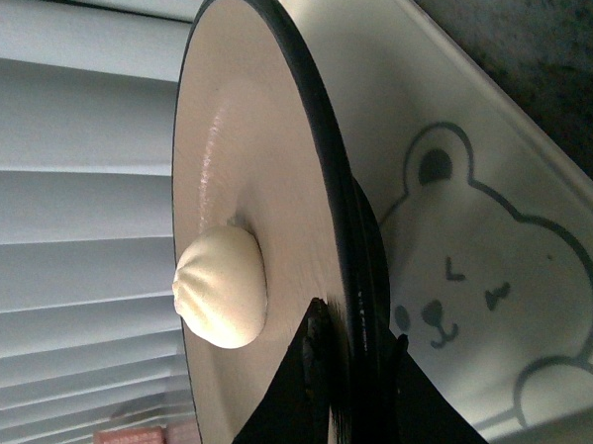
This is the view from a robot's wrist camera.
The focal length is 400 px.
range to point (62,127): 334 mm
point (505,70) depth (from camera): 115 mm
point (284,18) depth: 87 mm
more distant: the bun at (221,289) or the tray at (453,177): The bun
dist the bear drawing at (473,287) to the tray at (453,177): 36 mm
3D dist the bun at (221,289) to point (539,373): 113 mm
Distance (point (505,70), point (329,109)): 72 mm
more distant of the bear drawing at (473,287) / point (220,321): Point (220,321)
